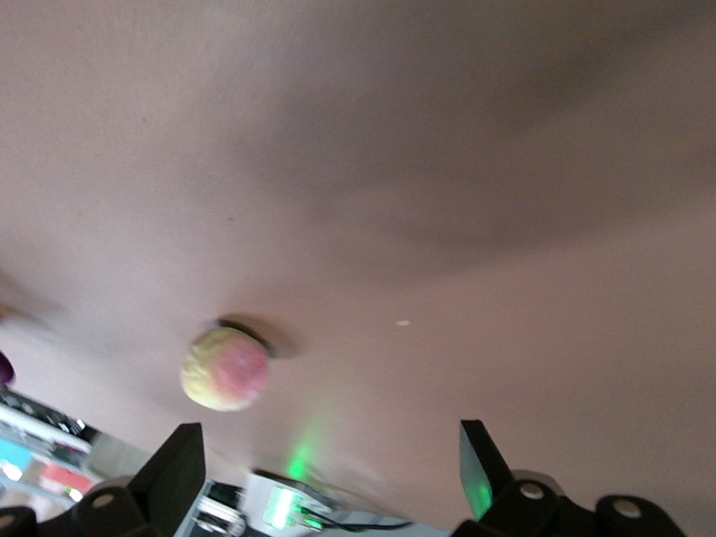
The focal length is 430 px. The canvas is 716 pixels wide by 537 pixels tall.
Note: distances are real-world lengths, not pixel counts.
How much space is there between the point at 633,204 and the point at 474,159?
7.1cm

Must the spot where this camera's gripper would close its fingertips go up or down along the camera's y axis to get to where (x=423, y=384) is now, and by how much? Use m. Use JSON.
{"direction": "down", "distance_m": 0.042}

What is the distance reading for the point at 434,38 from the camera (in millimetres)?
159

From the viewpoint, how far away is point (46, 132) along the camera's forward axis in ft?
0.887

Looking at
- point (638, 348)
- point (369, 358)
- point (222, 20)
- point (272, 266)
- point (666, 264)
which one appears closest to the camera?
point (222, 20)

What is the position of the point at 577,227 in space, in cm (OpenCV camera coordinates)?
(10.3, -2.0, 20.5)

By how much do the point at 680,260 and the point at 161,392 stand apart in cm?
71.6

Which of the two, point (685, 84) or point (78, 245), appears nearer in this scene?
point (685, 84)

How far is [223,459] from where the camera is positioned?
3.409ft

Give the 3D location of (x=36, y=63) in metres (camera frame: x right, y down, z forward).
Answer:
(-0.172, -0.110, 0.228)

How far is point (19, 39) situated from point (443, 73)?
21.6 cm

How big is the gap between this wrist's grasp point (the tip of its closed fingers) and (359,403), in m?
0.316

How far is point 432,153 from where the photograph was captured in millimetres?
198

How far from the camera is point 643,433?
333 millimetres

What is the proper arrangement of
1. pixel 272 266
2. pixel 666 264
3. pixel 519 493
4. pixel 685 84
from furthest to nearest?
pixel 272 266 → pixel 666 264 → pixel 685 84 → pixel 519 493

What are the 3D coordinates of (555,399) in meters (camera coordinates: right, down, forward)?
(0.152, 0.101, 0.336)

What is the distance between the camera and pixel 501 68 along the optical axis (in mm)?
160

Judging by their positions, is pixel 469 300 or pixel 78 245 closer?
pixel 469 300

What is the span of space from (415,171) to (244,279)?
0.598 ft

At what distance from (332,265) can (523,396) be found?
0.628 ft

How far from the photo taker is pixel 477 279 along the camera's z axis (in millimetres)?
255

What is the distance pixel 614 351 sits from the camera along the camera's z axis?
26.9cm

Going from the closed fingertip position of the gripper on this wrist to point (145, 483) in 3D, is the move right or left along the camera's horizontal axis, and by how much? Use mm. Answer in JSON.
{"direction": "left", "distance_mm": 46}

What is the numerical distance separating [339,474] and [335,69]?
753 millimetres

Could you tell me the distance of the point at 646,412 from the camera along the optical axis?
310 mm

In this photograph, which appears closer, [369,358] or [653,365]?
[653,365]

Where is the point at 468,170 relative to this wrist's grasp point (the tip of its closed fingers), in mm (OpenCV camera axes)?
(60, -106, 36)
